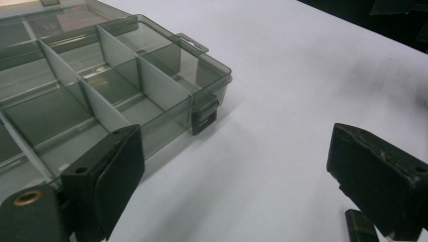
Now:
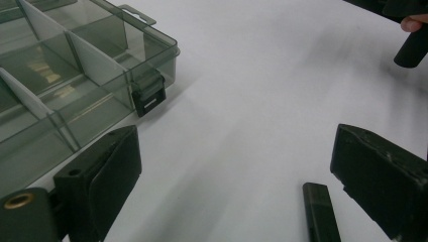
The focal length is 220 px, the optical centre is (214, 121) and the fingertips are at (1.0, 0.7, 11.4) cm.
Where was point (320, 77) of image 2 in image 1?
[355, 106]
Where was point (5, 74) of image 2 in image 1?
[92, 90]
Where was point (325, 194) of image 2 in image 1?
[369, 222]
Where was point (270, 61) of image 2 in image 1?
[306, 88]
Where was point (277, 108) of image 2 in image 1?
[315, 134]
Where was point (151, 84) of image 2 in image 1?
[209, 107]
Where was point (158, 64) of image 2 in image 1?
[215, 89]
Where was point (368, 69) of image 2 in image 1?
[403, 101]
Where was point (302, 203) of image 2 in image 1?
[346, 229]
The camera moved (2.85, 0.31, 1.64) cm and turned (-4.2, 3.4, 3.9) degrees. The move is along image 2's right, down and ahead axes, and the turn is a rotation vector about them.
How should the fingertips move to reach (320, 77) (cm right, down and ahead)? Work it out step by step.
Match in image 1: (355, 106)
Lens distortion: small
With the camera's turn undone = (355, 106) rotated by (4.2, -3.4, -3.9) degrees = (337, 82)
Shift in x = 337 - 320 = 17 px
Pixels from centre = 337 - 214 = 123 px
Depth = (focal length * move right - pixels from centre * move ahead) / shift = (220 * 2.85 - 123 * 1.64) / 17 = (627 - 201.72) / 17 = 425.28 / 17 = 25.0 cm
Right of the camera: about 12.2 cm
Down from the camera: about -5.1 cm
Offset = (right, down, depth) - fingertips = (12.2, -5.1, 25.0) - (1.0, 0.7, 11.4) = (11.2, -5.8, 13.6) cm
Between the fingers? no
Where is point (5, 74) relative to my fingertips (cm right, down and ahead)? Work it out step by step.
Match in image 1: (92, 90)
Lens distortion: small
With the camera's turn undone = (92, 90) rotated by (4.2, -3.4, -3.9) degrees = (70, 81)
Shift in x = 70 - 5 = 65 px
Pixels from centre = 70 - 214 = -144 px
Depth = (focal length * move right - pixels from centre * move ahead) / shift = (220 * 2.85 - (-144) * 1.64) / 65 = (627 - (-236.16)) / 65 = 863.16 / 65 = 13.3 cm
Right of the camera = (x - centre x) * depth / focal length = (5 - 214) * 13.3 / 220 = -12.6 cm
Down from the camera = (y - centre y) * depth / focal length = (74 - 121) * 13.3 / 220 = -2.8 cm
Offset = (right, down, depth) - fingertips = (-12.6, -2.8, 13.3) - (1.0, 0.7, 11.4) = (-13.6, -3.5, 1.9) cm
Between the fingers? no
